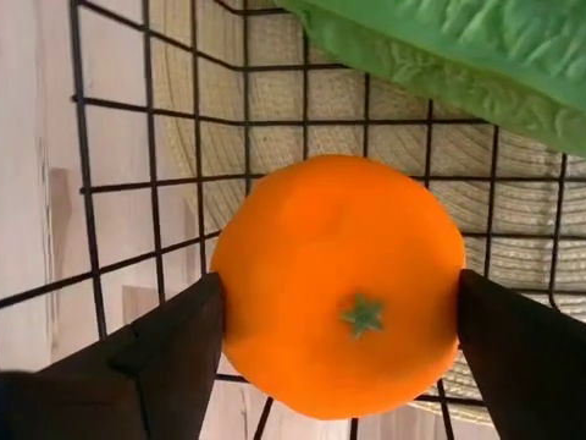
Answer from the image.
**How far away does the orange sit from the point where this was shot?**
9.4 centimeters.

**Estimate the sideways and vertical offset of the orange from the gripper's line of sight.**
Left by 0.3 centimeters and up by 1.4 centimeters.

